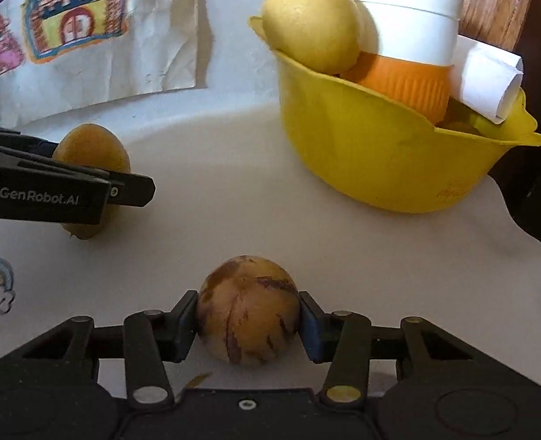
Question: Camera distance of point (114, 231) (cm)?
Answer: 18.8

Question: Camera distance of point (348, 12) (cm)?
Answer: 13.8

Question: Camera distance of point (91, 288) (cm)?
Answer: 16.1

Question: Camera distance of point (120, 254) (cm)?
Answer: 17.8

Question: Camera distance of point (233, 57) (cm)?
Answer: 26.5

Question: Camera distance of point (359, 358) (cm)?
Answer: 7.1

